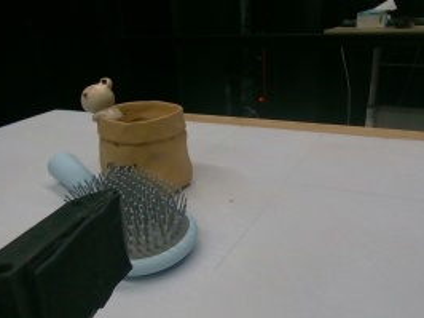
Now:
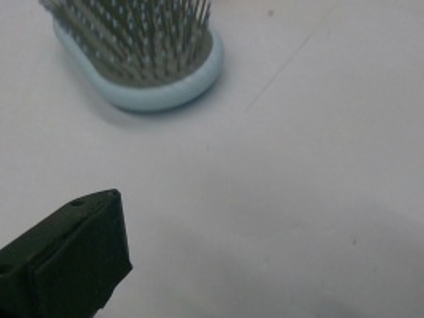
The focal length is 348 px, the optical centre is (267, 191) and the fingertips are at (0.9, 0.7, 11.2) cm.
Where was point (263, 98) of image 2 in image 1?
[229, 258]
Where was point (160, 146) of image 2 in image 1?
[150, 300]
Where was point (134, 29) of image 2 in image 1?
[134, 219]
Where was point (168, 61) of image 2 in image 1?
[157, 238]
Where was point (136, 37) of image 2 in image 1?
[135, 224]
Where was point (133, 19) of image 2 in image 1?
[134, 213]
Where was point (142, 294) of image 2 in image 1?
out of view
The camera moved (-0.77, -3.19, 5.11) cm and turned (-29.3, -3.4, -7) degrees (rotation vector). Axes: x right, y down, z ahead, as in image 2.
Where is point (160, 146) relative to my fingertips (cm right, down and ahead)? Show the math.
Same point in image 1: (150, 300)
Lens distortion: small
With the camera's turn undone = (150, 300) rotated by (29.3, 3.4, 7) degrees = (173, 104)
Shift in y = 104 - 146 = -42 px
Pixels from centre = 104 - 191 = -87 px
Depth = (focal length * move down - pixels from centre * move ahead) / shift = (348 * (-3.19) - (-87) * 5.11) / (-42) = (-1110.12 - (-444.57)) / (-42) = -665.55 / (-42) = 15.8 cm
Right of the camera = (x - centre x) * depth / focal length = (160 - 267) * 15.8 / 348 = -4.9 cm
Down from the camera = (y - centre y) * depth / focal length = (146 - 191) * 15.8 / 348 = -2.0 cm
Offset = (right, down, depth) - fingertips = (-4.9, -2.0, 15.8) - (0.9, 0.7, 11.2) = (-5.8, -2.7, 4.6) cm
Between the fingers? no
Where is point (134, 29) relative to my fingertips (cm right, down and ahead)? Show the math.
Same point in image 1: (134, 219)
Lens distortion: small
With the camera's turn undone = (134, 219) rotated by (29.3, 3.4, 7) degrees = (154, 15)
Shift in x = 154 - 134 = 20 px
Pixels from centre = 154 - 267 = -113 px
Depth = (focal length * move right - pixels from centre * move ahead) / shift = (348 * (-0.77) - (-113) * 5.11) / 20 = (-267.96 - (-577.43)) / 20 = 309.47 / 20 = 15.5 cm
Right of the camera = (x - centre x) * depth / focal length = (134 - 267) * 15.5 / 348 = -5.9 cm
Down from the camera = (y - centre y) * depth / focal length = (29 - 191) * 15.5 / 348 = -7.2 cm
Offset = (right, down, depth) - fingertips = (-5.9, -7.2, 15.5) - (0.9, 0.7, 11.2) = (-6.8, -7.9, 4.3) cm
Between the fingers? no
